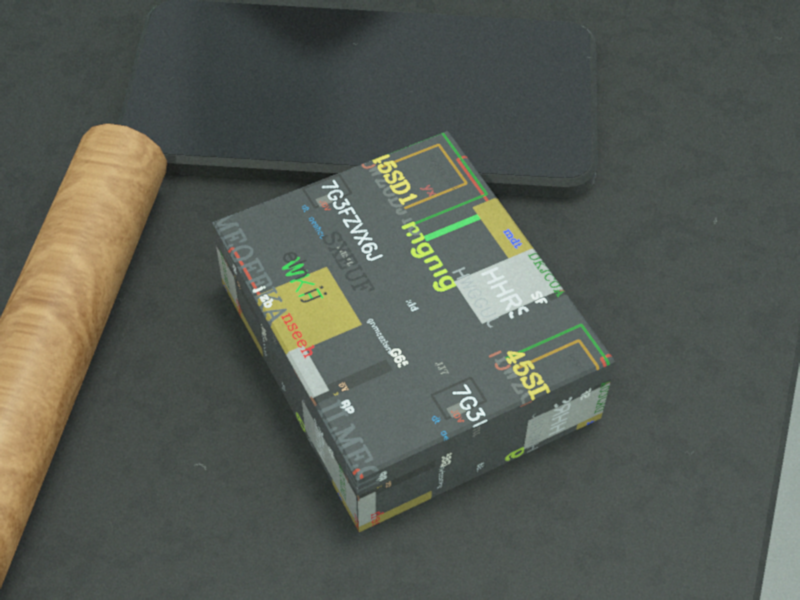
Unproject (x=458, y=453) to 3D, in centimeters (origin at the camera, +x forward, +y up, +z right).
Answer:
(32.0, -3.7, 1.4)

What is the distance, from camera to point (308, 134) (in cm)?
39.2

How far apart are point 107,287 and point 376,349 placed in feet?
0.251

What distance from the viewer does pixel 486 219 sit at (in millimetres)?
347

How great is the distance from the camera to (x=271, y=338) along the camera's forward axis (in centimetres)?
33.4

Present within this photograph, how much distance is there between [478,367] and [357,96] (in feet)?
0.378

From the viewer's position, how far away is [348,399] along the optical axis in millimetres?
316

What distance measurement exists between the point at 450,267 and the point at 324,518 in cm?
7.0

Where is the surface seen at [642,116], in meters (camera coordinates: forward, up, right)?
(0.408, 0.056, 0.074)

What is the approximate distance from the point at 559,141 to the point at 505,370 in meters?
0.097

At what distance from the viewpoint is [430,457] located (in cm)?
31.4

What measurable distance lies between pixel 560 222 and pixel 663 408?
66mm

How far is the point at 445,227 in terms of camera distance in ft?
1.134

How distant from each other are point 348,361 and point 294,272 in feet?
0.099

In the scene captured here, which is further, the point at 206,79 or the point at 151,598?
the point at 206,79

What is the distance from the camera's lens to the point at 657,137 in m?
0.403

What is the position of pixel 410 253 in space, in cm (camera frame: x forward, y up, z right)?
(34.1, 1.2, 0.3)

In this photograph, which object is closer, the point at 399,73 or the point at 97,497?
the point at 97,497

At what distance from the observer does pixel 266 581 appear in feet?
1.049

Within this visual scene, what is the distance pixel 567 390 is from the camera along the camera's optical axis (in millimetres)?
322

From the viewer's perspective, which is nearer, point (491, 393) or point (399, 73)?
point (491, 393)
